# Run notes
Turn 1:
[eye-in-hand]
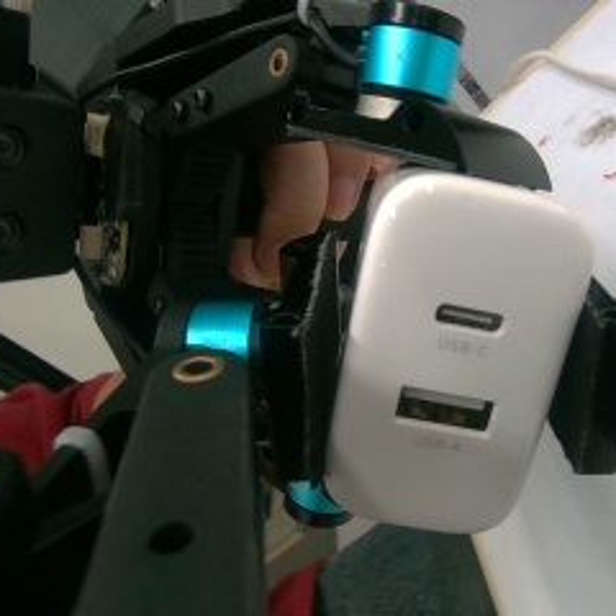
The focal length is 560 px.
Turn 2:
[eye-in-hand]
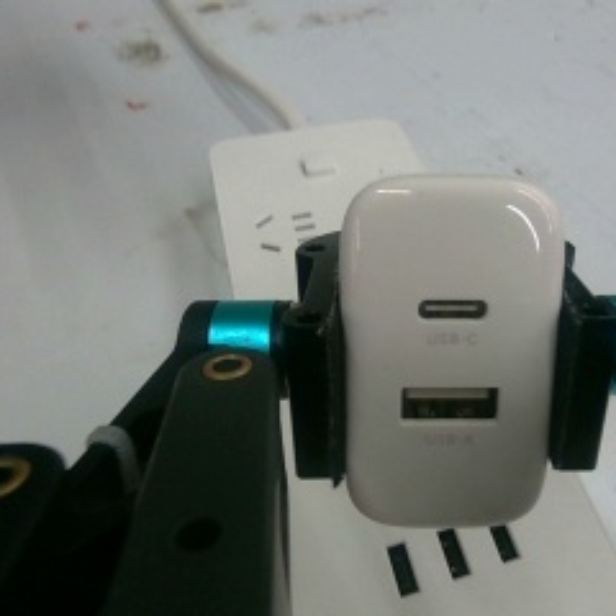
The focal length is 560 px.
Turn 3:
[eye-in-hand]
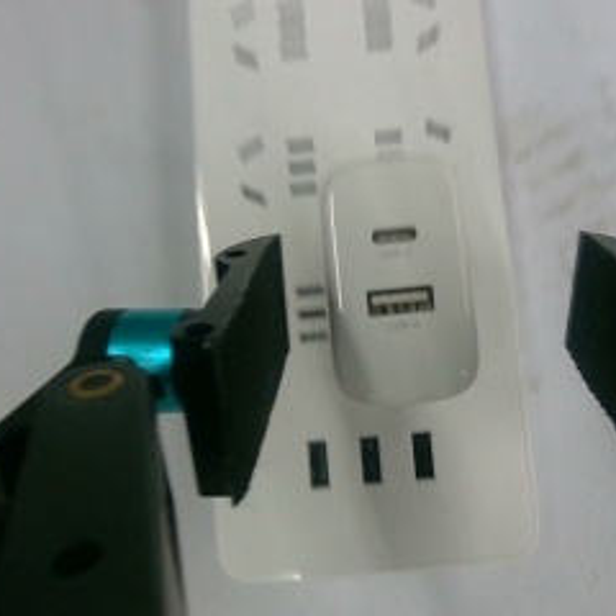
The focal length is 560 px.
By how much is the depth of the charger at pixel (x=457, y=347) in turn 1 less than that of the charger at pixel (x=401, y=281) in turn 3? 66 mm
